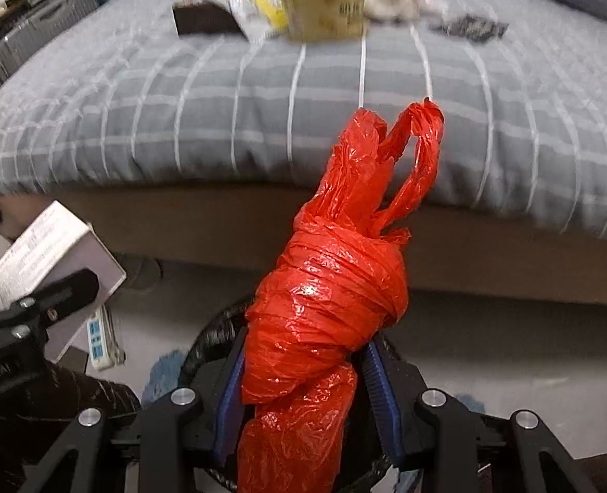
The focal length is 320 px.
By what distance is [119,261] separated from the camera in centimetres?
78.6

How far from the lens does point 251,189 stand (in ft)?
0.949

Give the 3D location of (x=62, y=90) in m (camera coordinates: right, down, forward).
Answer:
(-0.320, -0.211, 0.298)

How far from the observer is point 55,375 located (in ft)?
0.789

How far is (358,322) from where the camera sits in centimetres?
9.6

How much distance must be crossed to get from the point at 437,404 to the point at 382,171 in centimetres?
8.2

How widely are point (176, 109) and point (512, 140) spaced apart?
0.870ft

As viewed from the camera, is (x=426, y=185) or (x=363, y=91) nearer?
(x=426, y=185)

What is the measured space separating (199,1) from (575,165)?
401mm

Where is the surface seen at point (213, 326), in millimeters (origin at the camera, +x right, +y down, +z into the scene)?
(-118, 104, 398)

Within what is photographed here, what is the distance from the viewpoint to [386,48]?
0.224 m

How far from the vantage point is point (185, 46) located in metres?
0.274

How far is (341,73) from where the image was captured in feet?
0.700

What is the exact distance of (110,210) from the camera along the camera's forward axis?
365 mm

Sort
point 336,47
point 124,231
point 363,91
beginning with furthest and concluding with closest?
point 124,231 > point 336,47 > point 363,91

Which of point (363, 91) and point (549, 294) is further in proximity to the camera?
point (549, 294)

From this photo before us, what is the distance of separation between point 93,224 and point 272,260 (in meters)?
0.287
